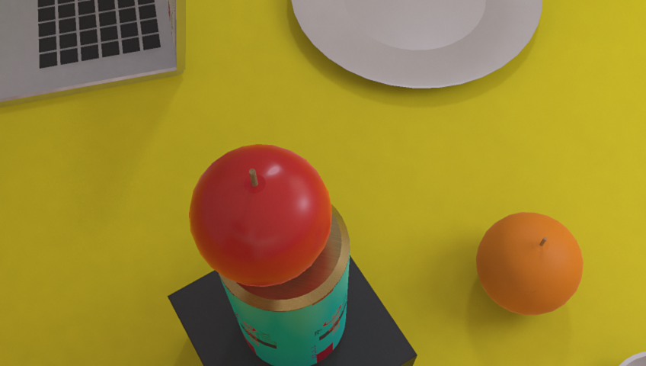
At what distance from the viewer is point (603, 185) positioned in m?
0.570

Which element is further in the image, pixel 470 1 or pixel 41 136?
pixel 470 1

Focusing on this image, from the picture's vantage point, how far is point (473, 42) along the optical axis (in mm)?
635

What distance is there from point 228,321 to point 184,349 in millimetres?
95

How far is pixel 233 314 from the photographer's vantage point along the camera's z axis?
0.434m

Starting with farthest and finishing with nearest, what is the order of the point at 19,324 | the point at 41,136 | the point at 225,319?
the point at 41,136
the point at 19,324
the point at 225,319

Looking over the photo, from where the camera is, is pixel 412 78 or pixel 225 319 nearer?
pixel 225 319

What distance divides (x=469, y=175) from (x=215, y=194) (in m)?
0.344

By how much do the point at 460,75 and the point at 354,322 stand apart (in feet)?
0.908

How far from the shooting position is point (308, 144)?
593mm

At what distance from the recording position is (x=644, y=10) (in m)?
0.662

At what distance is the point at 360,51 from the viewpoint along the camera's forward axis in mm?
627

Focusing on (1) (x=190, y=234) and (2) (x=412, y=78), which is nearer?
(1) (x=190, y=234)

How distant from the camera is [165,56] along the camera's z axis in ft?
2.054

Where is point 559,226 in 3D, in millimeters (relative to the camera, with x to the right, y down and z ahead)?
(169, 31, 484)

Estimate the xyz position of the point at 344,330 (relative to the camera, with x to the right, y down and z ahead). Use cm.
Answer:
(1.4, 9.3, 42.9)

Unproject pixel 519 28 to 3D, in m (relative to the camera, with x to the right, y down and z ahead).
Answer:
(0.185, -0.145, 0.636)

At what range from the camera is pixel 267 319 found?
32.6 centimetres

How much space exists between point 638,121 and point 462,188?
6.92 inches

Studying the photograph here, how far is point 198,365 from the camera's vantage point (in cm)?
50.2

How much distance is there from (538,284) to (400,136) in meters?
0.188

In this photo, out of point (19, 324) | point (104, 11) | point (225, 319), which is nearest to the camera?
point (225, 319)

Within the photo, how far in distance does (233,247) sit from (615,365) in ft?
1.166
